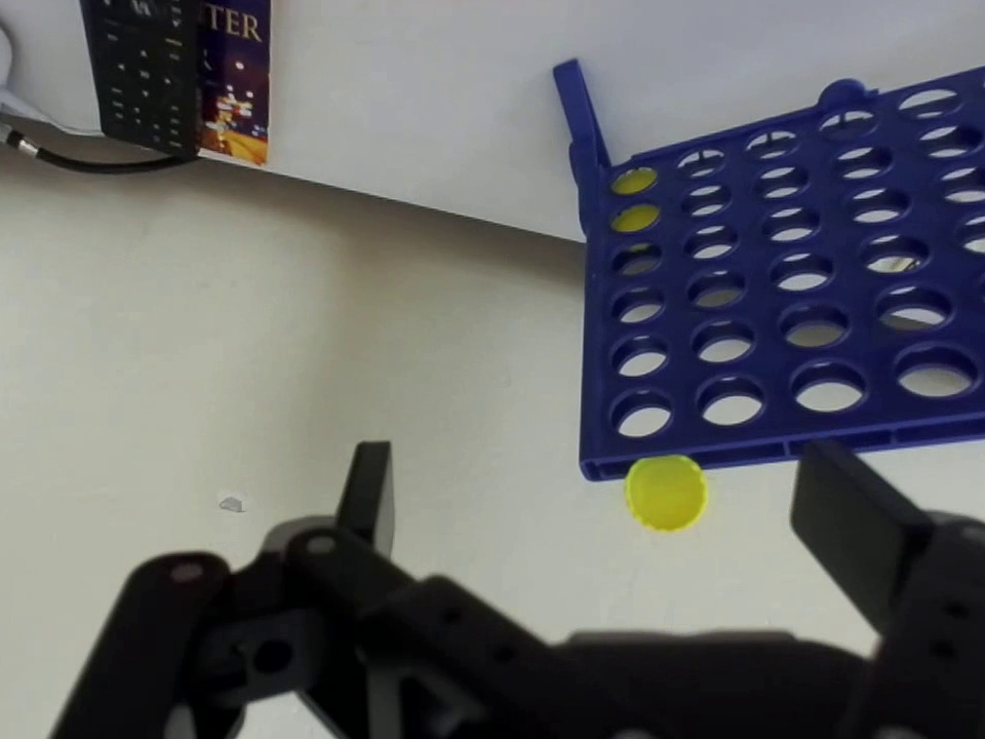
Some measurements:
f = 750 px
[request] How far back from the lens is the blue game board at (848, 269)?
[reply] It's 12.1 in away.
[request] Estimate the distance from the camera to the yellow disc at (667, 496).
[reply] Somewhere near 11.4 in.
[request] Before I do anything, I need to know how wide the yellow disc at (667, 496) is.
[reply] I'd estimate 1.2 in.
